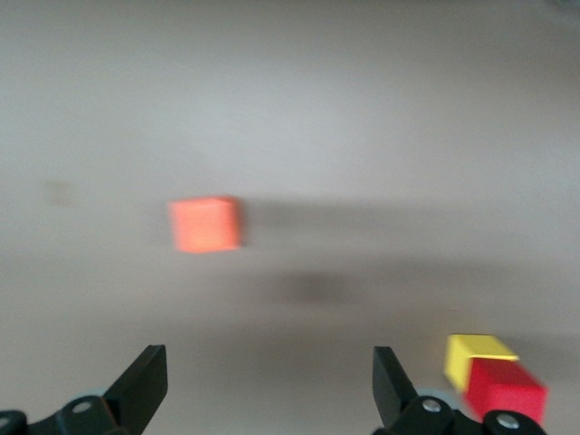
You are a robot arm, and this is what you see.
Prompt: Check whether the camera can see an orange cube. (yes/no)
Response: Yes

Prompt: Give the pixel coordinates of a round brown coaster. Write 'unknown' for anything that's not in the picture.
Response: unknown

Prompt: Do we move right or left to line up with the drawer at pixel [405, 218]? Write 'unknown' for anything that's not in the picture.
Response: unknown

